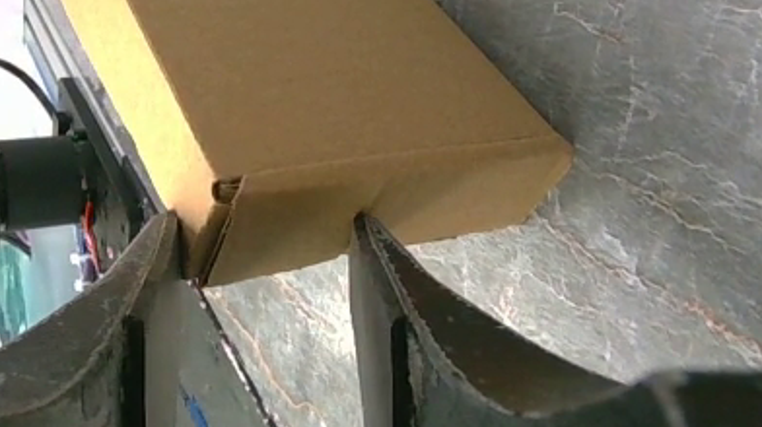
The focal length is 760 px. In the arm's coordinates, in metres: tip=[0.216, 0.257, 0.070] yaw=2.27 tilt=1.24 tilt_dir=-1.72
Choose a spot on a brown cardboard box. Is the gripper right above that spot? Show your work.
Brown cardboard box: at (294, 90)
Spot straight below the gripper: (436, 213)
Offset right in the picture ~ 0.001 m
Offset up in the picture ~ 0.028 m
Picture right, in the arm's axes = (cos(yaw), sin(yaw)) = (cos(2.27), sin(2.27)) = (-0.644, 0.765)
Picture up, in the arm's axes = (-sin(yaw), cos(yaw)) = (-0.765, -0.644)
Move = offset right * picture right + offset up * picture up = 0.001 * (-0.644, 0.765) + 0.028 * (-0.765, -0.644) = (-0.022, -0.017) m
New position = tip + move = (0.216, 0.257) + (-0.022, -0.017) = (0.194, 0.240) m
Distance to move = sqrt((-0.022)**2 + (-0.017)**2) = 0.028 m
Lined up (within 0.02 m)? 0.028 >= 0.02, so no
